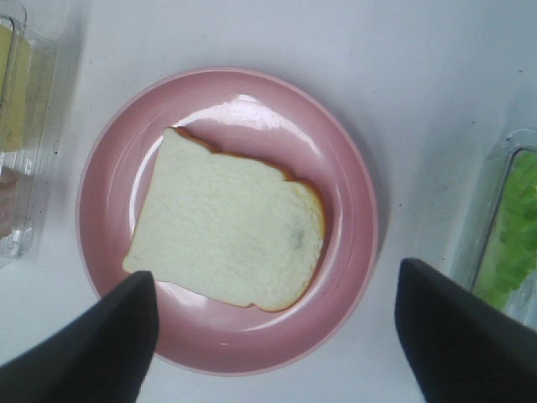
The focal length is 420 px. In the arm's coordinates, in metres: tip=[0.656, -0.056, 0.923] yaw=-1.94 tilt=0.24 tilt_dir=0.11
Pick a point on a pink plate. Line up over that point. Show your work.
Pink plate: pixel (247, 112)
Spot straight below the gripper: (289, 195)
Error right in the image: about -0.033 m
Error up in the image: about 0.055 m
Image right, in the arm's axes = (cos(yaw), sin(yaw)) = (cos(-1.94), sin(-1.94)) = (-0.361, -0.933)
Image up, in the arm's axes = (-sin(yaw), cos(yaw)) = (0.933, -0.361)
Move = error right * image right + error up * image up = -0.033 * (-0.361, -0.933) + 0.055 * (0.933, -0.361) = (0.063, 0.011) m
Target = tip + move = (0.656, -0.056) + (0.063, 0.011) = (0.719, -0.045) m
Length of the move = sqrt(0.063^2 + 0.011^2) = 0.064 m
Lined up before the move (within 0.02 m)? 0.064 >= 0.02, so no
